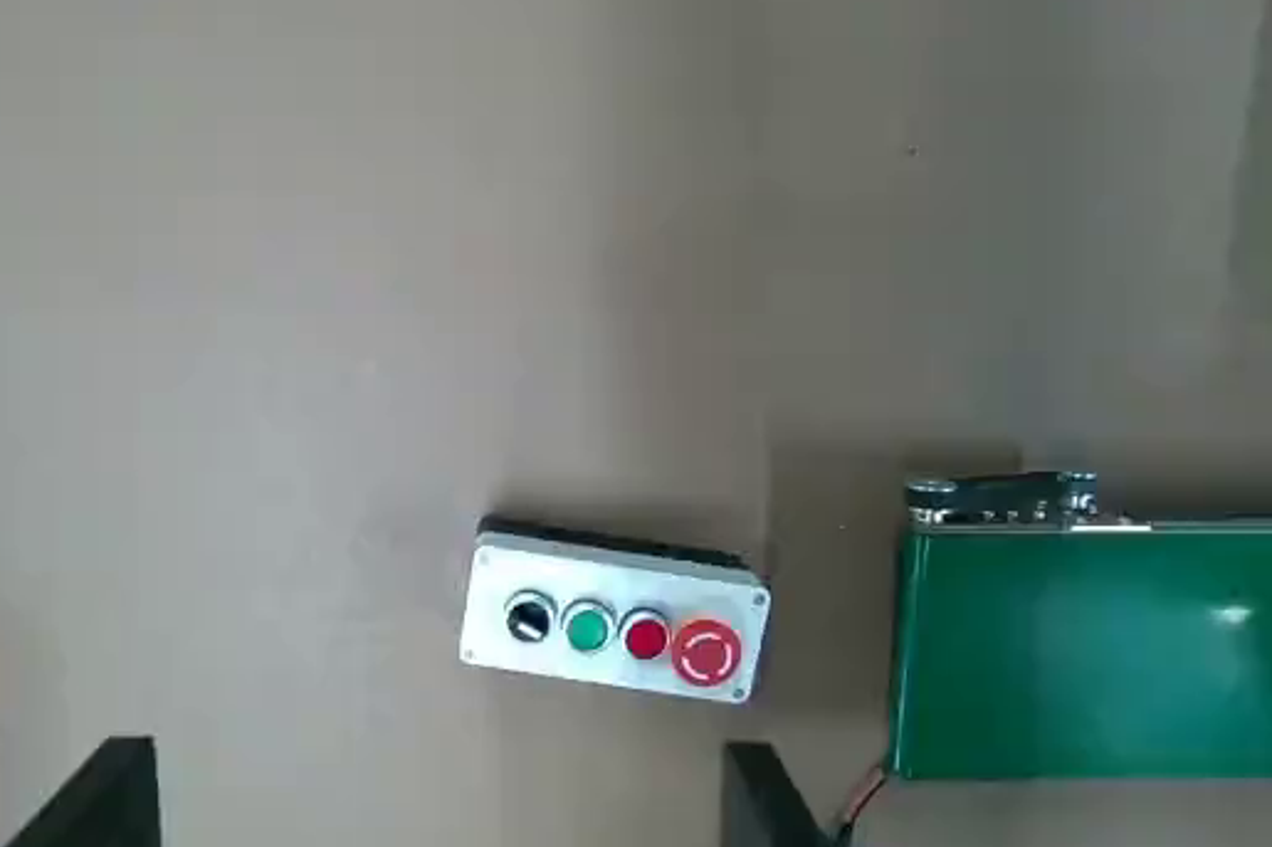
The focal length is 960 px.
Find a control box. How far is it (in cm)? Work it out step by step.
Pixel: (638, 616)
Opposite edges: (470, 589), (761, 634)
Size in the image = √((761 - 470)² + (634 - 589)²) = 294 px
True size ≈ 16.7 cm
Depth = focal length × true size / size in the image = 960 × 16.7 / 294 = 54.5 cm
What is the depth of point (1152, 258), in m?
0.573
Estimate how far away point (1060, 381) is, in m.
0.587
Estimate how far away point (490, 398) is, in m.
0.591
